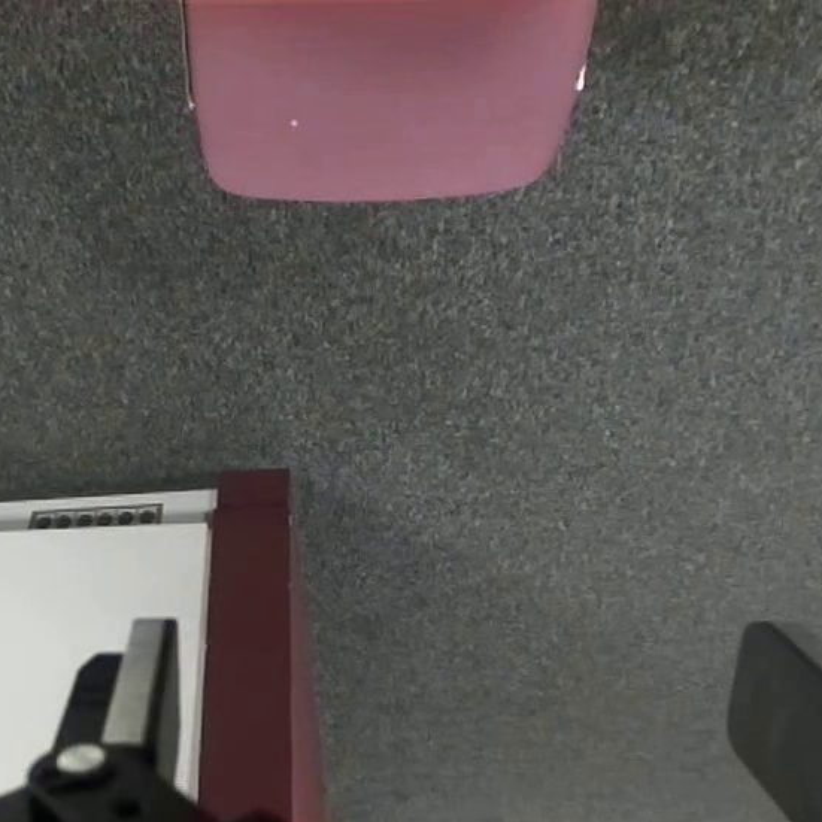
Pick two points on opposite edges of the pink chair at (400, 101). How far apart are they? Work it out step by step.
True span: about 42.1 cm
Endpoints: (190, 101), (576, 101)
Span in pixels = 576 - 190 = 386 px
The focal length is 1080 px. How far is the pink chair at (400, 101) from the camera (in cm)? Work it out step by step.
Depth = focal length * true span / span in pixels = 1080 * 42.1 / 386 = 117.8 cm
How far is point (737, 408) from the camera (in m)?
2.185
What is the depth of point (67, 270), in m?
1.939
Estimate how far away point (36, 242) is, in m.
1.897
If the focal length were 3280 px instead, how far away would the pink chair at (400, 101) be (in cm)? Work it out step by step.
Depth = focal length * true span / span in pixels = 3280 * 42.1 / 386 = 357.7 cm
